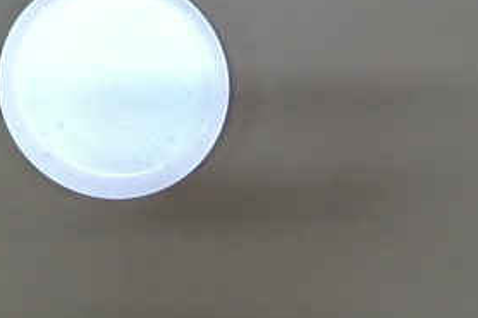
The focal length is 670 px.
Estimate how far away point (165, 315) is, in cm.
58.9
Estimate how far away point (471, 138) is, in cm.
55.7
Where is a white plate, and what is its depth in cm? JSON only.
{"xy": [114, 78], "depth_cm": 54.7}
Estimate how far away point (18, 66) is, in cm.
53.9
